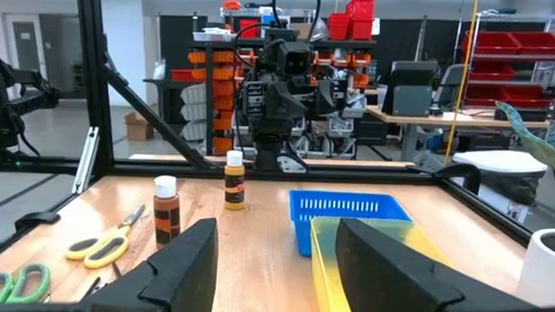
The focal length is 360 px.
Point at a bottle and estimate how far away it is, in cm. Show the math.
Pixel: (233, 168)
Opposite edges: (234, 151), (234, 209)
Size in pixels = 209 - 151 = 58 px
Actual size ≈ 10.0 cm
Depth = focal length * actual size / size in pixels = 360 * 10.0 / 58 = 62.1 cm
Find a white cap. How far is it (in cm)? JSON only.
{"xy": [165, 181], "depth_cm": 45.8}
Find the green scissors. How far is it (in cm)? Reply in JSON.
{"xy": [10, 296], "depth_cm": 36.9}
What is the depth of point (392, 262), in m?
0.074
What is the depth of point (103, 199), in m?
0.654
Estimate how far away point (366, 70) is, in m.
2.176
